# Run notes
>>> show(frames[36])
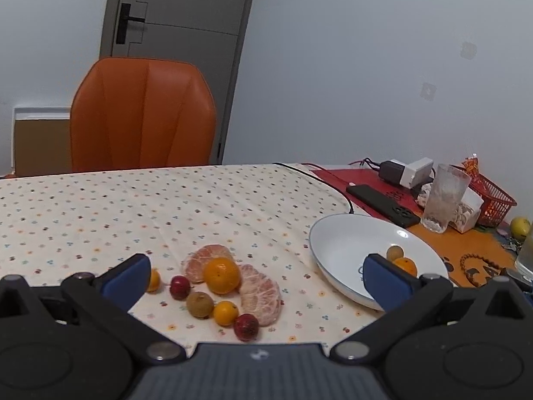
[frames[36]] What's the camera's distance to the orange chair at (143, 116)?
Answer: about 100.6 centimeters
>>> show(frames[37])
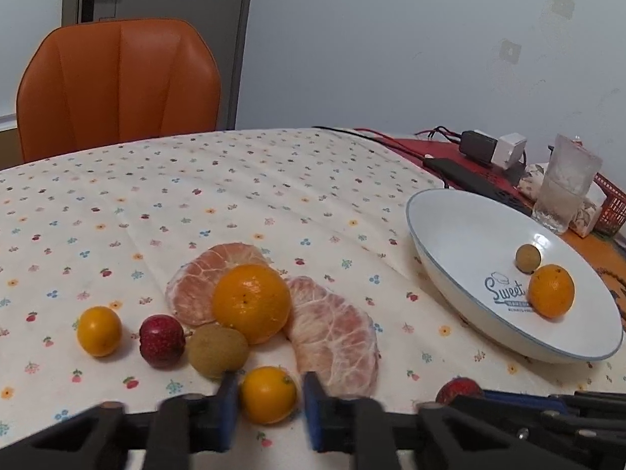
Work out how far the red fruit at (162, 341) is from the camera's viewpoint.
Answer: about 16.4 centimeters
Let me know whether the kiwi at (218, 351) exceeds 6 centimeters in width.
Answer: no
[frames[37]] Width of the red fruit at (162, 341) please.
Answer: about 2.2 centimeters
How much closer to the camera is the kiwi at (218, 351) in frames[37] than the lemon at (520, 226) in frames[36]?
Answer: 42.3 centimeters
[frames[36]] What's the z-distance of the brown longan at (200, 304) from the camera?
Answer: about 28.9 centimeters
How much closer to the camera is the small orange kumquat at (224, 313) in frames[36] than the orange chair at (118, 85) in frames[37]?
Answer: 45.1 centimeters
